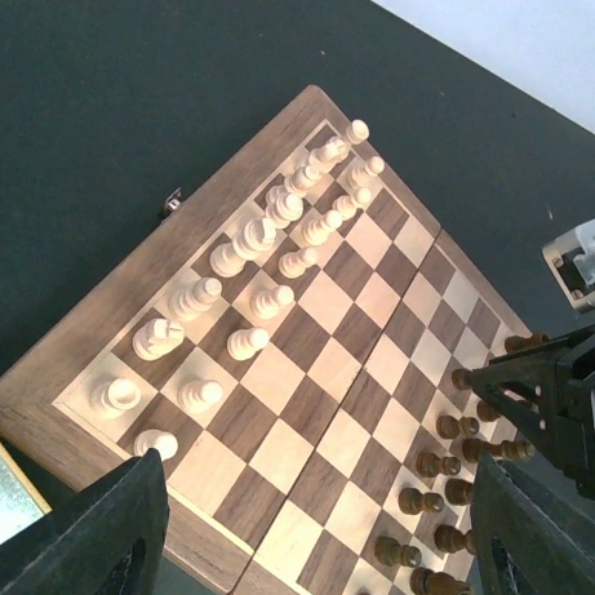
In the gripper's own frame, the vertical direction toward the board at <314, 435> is down.
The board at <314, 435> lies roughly 19.5cm from the fingertips.
